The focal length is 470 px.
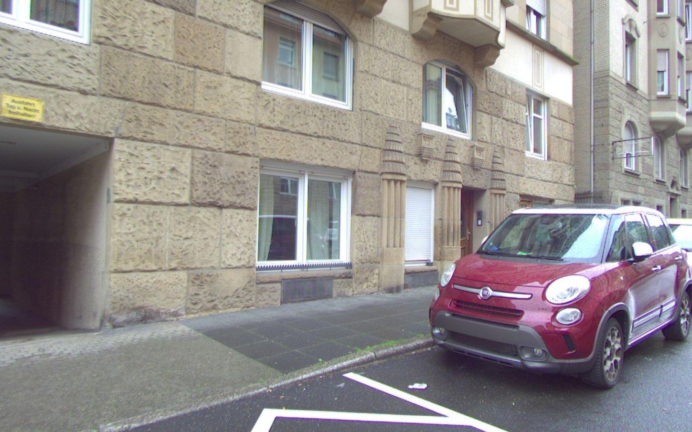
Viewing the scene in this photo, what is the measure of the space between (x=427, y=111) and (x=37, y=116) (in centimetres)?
775

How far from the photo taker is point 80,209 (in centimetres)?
700

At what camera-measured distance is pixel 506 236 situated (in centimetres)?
582

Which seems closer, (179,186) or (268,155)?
(179,186)

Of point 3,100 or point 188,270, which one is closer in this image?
point 3,100

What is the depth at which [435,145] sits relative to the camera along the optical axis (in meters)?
9.88

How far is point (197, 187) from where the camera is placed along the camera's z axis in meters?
6.49

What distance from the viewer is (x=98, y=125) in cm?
566

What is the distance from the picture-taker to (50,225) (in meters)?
8.69

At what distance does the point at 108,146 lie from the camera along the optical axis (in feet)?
19.9

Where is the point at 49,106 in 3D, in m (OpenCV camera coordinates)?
(-3.38, -1.20, 5.32)

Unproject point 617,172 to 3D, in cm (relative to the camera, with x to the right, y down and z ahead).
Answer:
(957, -150, 1696)

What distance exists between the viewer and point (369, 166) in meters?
8.72

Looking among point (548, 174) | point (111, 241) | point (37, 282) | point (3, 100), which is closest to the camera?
point (3, 100)

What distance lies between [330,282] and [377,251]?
3.87ft

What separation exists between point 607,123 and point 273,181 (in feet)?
42.7

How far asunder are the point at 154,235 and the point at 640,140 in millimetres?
19238

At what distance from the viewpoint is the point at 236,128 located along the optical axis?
6885mm

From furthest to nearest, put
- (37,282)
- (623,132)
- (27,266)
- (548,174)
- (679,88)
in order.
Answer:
1. (679,88)
2. (623,132)
3. (548,174)
4. (27,266)
5. (37,282)

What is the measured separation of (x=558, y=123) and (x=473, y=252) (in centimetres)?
1006

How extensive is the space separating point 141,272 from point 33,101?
225 cm

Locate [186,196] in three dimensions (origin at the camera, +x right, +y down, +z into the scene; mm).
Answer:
(-2162, -255, 6366)

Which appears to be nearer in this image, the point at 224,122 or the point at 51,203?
the point at 224,122
